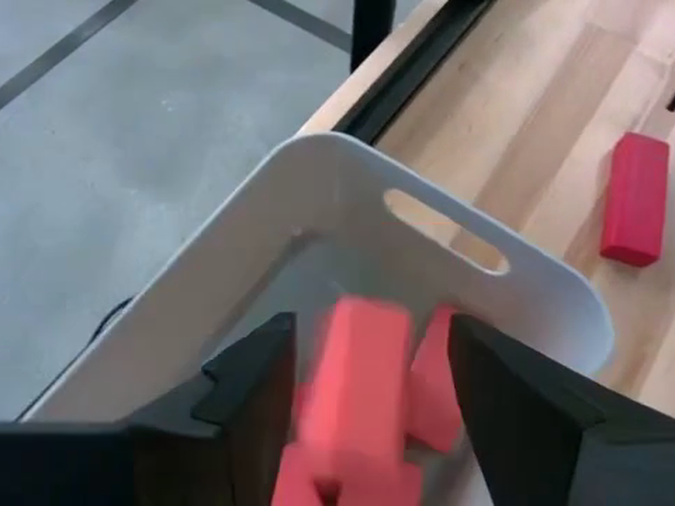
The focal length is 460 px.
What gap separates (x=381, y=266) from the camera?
0.756 feet

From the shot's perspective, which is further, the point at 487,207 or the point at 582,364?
the point at 487,207

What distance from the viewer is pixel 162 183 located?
4.145 ft

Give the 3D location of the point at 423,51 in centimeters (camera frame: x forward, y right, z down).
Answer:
(28.8, 5.5, -12.8)

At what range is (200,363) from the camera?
21.6 cm

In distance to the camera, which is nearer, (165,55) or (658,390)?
(658,390)

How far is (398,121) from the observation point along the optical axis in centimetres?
28.0

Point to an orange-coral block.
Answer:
(357, 373)

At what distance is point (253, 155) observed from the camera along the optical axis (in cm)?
129.8

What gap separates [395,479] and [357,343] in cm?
5.3

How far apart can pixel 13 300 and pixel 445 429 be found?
4.165 ft

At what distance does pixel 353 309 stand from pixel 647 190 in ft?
0.584

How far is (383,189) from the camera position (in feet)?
0.621

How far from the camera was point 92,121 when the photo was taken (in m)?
1.350

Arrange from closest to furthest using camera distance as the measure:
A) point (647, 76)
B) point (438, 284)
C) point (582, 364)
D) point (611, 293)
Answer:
point (582, 364) → point (438, 284) → point (611, 293) → point (647, 76)

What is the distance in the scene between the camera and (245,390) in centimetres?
6.7

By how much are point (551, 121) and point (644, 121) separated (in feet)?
0.188

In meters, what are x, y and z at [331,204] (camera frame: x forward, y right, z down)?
(0.214, -0.003, -0.023)
